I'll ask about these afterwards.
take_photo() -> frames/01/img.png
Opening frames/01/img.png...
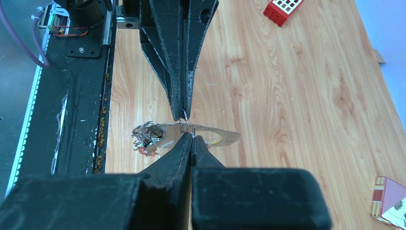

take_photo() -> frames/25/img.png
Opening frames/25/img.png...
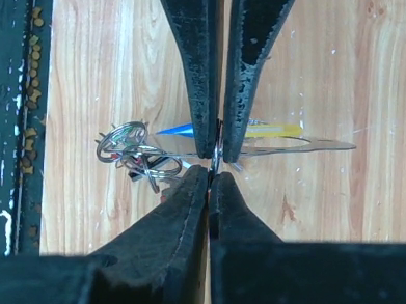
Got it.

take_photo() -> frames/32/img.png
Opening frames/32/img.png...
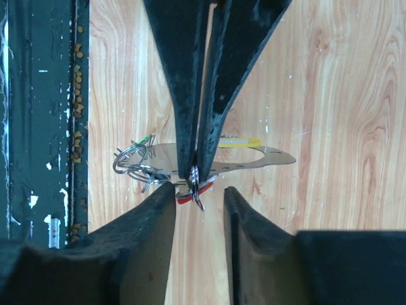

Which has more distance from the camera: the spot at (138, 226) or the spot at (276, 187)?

spot at (276, 187)

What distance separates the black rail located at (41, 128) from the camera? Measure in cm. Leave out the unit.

32.7

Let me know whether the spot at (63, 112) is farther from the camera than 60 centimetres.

no

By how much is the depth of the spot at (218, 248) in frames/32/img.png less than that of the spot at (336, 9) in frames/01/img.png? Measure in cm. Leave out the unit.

25.0

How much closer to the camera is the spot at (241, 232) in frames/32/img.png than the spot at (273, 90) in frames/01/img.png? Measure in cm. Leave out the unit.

40.4

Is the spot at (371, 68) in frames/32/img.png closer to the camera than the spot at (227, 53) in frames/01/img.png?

yes

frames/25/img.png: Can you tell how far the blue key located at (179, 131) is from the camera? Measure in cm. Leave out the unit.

37.1

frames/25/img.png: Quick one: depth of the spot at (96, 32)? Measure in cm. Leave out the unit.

36.1

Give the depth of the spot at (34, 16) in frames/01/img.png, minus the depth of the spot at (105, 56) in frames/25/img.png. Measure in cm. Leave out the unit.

8.3

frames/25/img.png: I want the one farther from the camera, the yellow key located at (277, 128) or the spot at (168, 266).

yellow key located at (277, 128)

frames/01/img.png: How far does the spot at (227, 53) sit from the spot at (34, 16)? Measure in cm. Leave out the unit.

43.8

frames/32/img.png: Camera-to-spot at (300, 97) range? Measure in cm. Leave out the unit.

35.9

